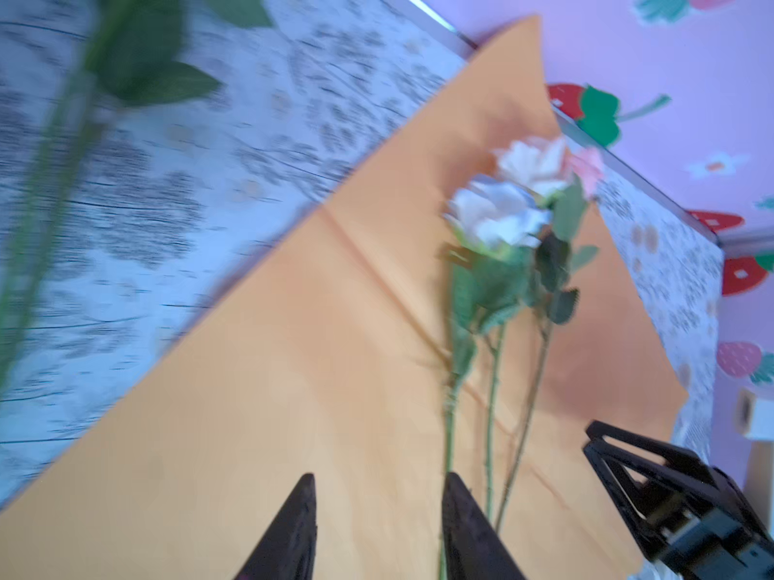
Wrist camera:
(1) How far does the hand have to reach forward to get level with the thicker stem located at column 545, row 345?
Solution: The gripper's remaining advance to be level with the thicker stem located at column 545, row 345 is 22.3 cm.
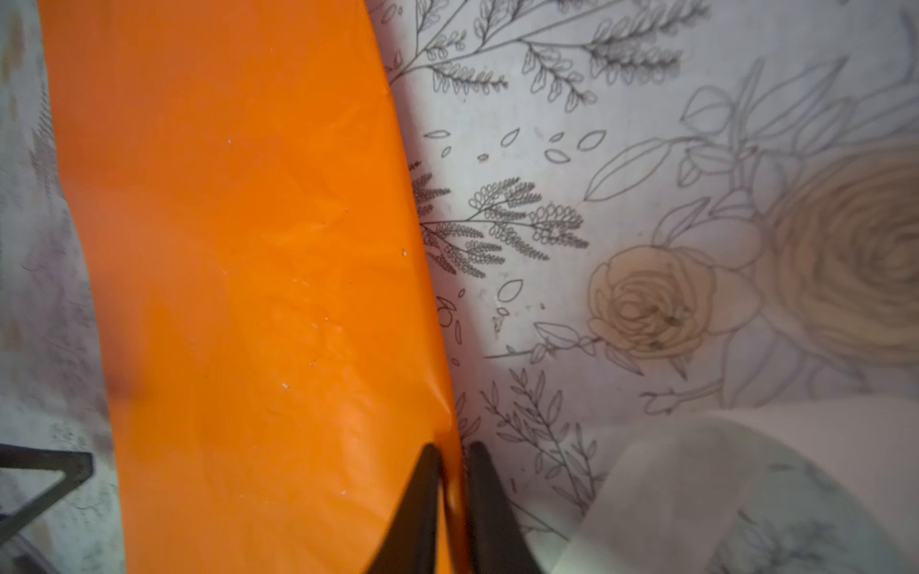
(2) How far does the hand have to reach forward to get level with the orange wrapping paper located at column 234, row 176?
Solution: The gripper's remaining advance to be level with the orange wrapping paper located at column 234, row 176 is 7.8 cm.
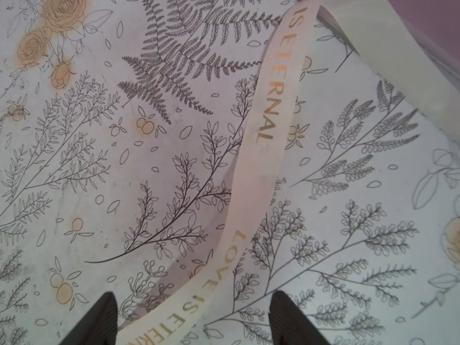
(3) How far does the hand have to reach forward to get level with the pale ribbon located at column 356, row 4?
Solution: The gripper's remaining advance to be level with the pale ribbon located at column 356, row 4 is 10.7 cm.
